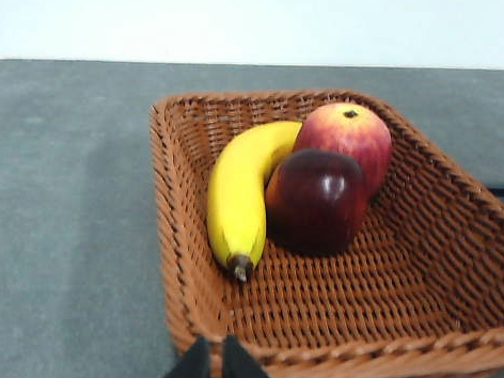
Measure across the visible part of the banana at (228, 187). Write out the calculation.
True size ≈ 4.0 cm
Opposite edges: (209, 181), (264, 199)
Size in pixels = √((264 − 209)² + (199 − 181)²) = 58 px
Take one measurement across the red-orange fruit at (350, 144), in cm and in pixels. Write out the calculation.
True size ≈ 6.8 cm
Opposite edges: (311, 112), (385, 174)
Size in pixels = √((385 − 311)² + (174 − 112)²) = 97 px
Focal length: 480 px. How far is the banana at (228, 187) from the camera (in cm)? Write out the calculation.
Distance = focal length × true size / size in pixels = 480 × 4.0 / 58 = 33.1 cm
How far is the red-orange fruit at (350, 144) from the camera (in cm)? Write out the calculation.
Distance = focal length × true size / size in pixels = 480 × 6.8 / 97 = 33.6 cm
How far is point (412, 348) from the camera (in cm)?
18.8
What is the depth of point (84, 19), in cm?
65.5
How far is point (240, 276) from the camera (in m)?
0.27
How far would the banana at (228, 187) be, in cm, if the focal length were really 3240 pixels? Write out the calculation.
Distance = focal length × true size / size in pixels = 3240 × 4.0 / 58 = 223.4 cm
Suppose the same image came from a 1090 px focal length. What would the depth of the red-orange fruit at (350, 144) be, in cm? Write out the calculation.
Distance = focal length × true size / size in pixels = 1090 × 6.8 / 97 = 76.4 cm
